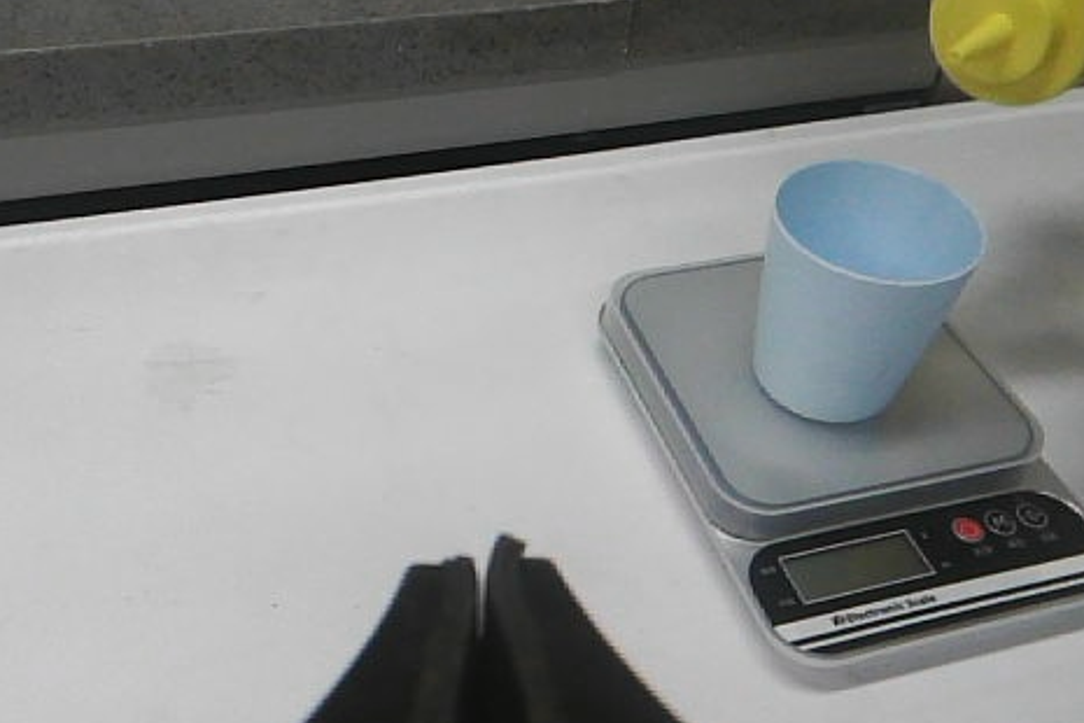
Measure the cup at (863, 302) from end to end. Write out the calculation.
Physical size ≈ 9.9 cm
Opposite edges: (839, 420), (892, 167)
Size in the image = √((892 - 839)² + (420 - 167)²) = 258 px
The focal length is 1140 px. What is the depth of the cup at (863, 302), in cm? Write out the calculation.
Depth = focal length × physical size / size in the image = 1140 × 9.9 / 258 = 43.7 cm
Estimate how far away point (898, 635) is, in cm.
40.9
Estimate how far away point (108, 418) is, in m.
0.50
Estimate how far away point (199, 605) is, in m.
0.43
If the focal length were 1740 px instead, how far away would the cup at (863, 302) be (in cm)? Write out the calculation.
Depth = focal length × physical size / size in the image = 1740 × 9.9 / 258 = 66.8 cm
